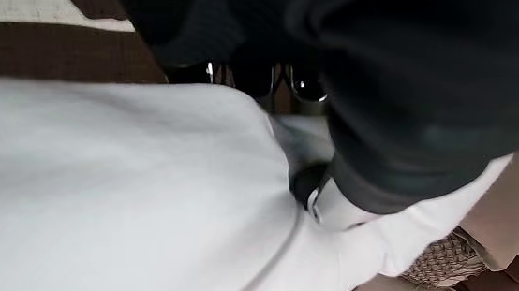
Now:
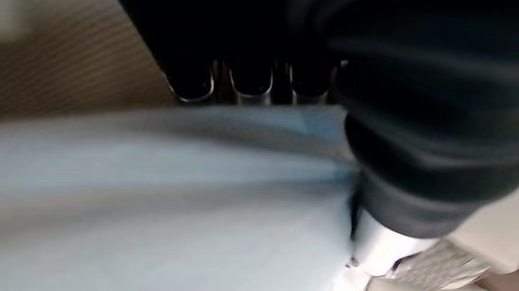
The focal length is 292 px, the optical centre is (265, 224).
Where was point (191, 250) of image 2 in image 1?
out of view
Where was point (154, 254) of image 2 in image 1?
out of view
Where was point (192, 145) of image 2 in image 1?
out of view
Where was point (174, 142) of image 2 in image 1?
out of view
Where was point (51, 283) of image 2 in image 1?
out of view
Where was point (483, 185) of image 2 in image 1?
on the gripper
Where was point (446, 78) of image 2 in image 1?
on the gripper
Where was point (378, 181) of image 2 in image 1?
on the gripper
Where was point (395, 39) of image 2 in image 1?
on the gripper
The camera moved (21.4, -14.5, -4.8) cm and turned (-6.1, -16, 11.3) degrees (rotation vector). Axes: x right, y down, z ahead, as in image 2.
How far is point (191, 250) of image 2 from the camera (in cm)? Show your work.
In image 1: out of view, so can't triangulate
Depth ~ 11.2 cm
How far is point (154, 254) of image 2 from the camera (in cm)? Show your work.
In image 1: out of view, so can't triangulate
Depth ~ 10.8 cm
